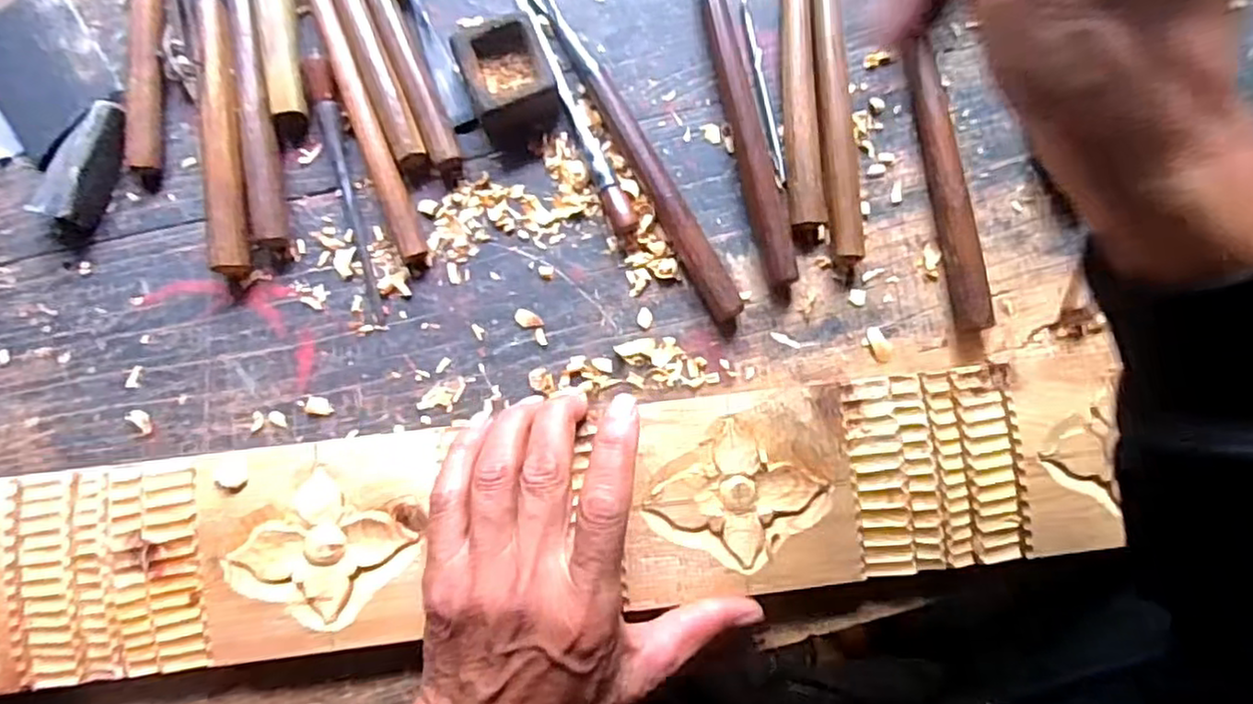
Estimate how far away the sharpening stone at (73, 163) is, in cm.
36.0
